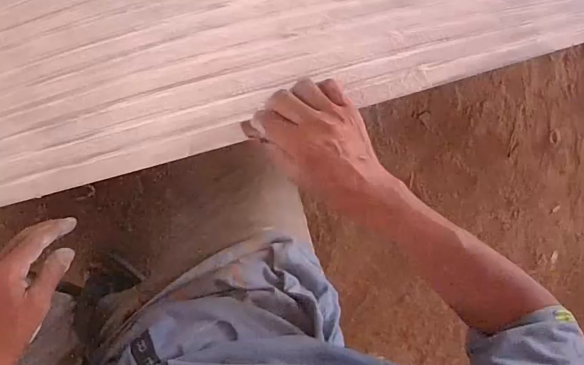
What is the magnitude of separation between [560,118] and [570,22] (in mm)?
487

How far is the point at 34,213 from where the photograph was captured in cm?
68.4

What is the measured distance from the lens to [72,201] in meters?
0.688

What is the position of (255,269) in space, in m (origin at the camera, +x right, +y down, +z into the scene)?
(-0.040, 0.099, 0.478)

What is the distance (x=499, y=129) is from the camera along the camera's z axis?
85.4 cm

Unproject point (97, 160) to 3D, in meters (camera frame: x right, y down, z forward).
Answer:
(-0.197, -0.019, 0.404)

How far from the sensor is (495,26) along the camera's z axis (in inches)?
18.57

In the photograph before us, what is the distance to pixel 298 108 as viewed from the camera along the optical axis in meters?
0.372

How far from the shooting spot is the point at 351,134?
1.232ft

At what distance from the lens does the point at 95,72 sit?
391 mm

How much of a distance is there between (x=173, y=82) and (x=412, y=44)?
0.870ft

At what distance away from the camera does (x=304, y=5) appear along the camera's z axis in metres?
0.424

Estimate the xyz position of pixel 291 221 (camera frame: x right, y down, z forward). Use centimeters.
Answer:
(0.0, 5.0, 54.8)

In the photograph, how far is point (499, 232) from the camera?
0.899 metres

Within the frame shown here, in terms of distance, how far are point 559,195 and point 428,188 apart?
40.9 cm
